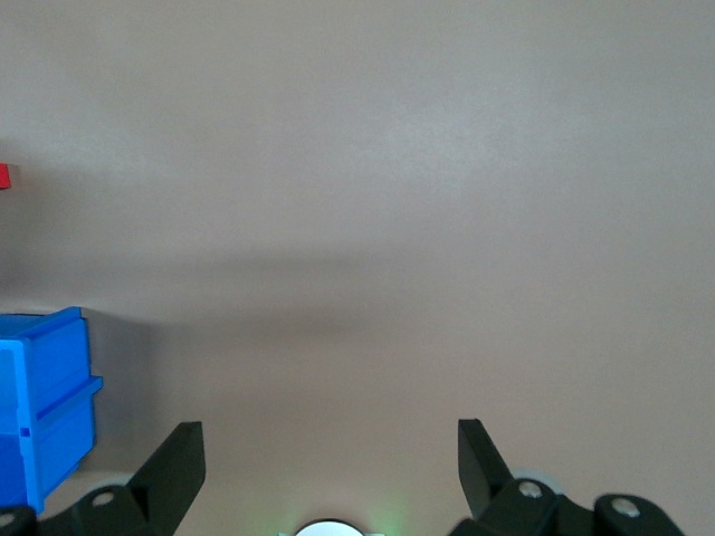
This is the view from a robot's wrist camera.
Prompt: How far does the camera sit from the red cube located at (3, 175)?
Response: I'd say 62.8 cm.

Prompt: How far does the camera sit from point (308, 407)?
Response: I'd say 69.1 cm.

Prompt: How far does the camera sit from point (553, 304)?
Response: I'd say 64.5 cm.

Prompt: How far does the camera sit from point (343, 482)?
Response: I'd say 71.3 cm.

